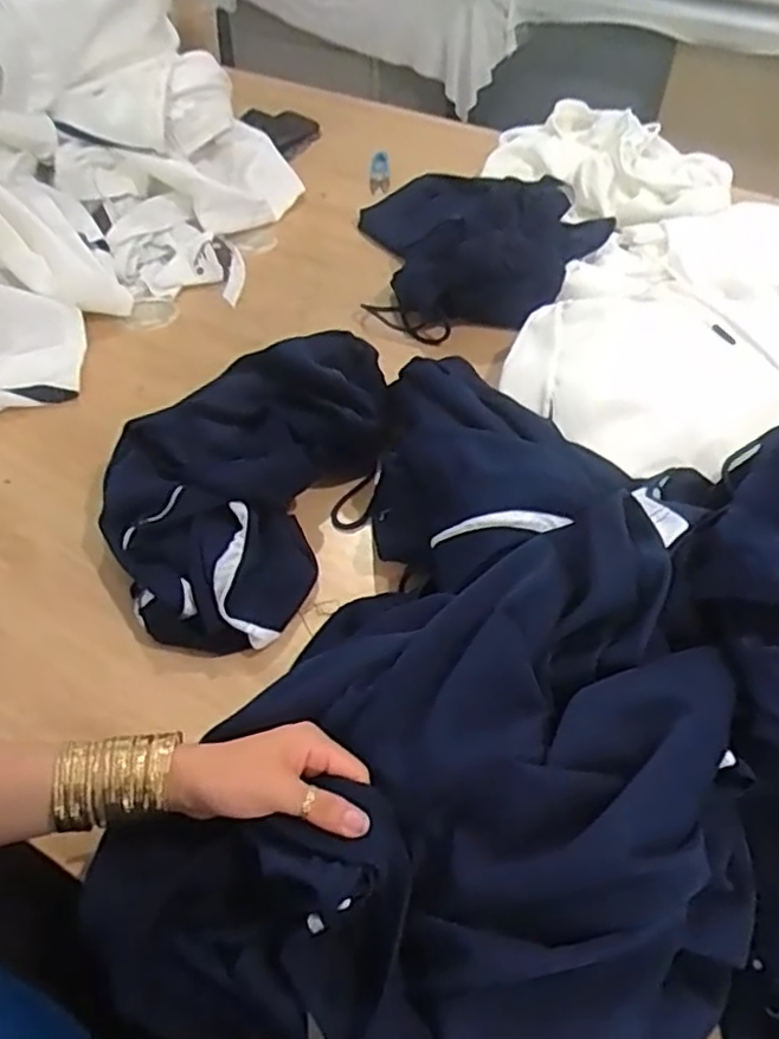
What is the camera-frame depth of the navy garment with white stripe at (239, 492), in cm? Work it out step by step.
Opposite edges: (336, 330), (172, 648)
Actual span parallel to the image plane ≈ 32.8 cm
Apparent span = sqrt((336 - 172)^2 + (648 - 330)^2) = 358 px
Focal length ≈ 730 px
Distance from the camera = focal length * actual span / apparent span = 730 * 32.8 / 358 = 66.9 cm
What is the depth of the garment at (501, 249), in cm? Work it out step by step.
Opposite edges: (358, 227), (614, 227)
Actual span parallel to the image plane ≈ 32.2 cm
Apparent span = 614 - 358 = 256 px
Distance from the camera = focal length * actual span / apparent span = 730 * 32.2 / 256 = 91.8 cm
